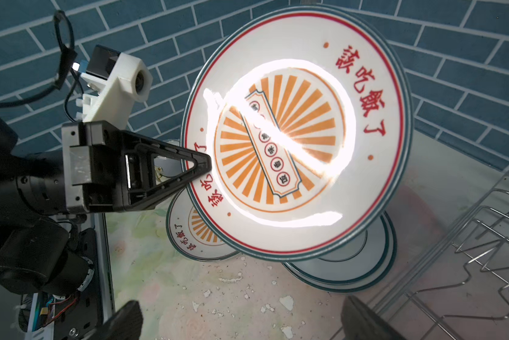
Operator: Which side would I find the dish rack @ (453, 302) on relative to my fingers, left or right?
Robot: Right.
Operator: Report the distance the racked plate @ (297, 118) lies ahead of the fingertips along the gripper's heading. Give it in inches.
Robot: 4.4 inches.
Operator: Would a 3 inches advance of the TCP along its approach vector fall short of the dish rack?
Robot: Yep.
Operator: Is the racked plate @ (297, 118) to the gripper's left or to its right?
Robot: Right.
Operator: Given the wrist camera frame, should the end effector be moved up or down to point directly at the racked plate @ (297, 118)?
Robot: Up.
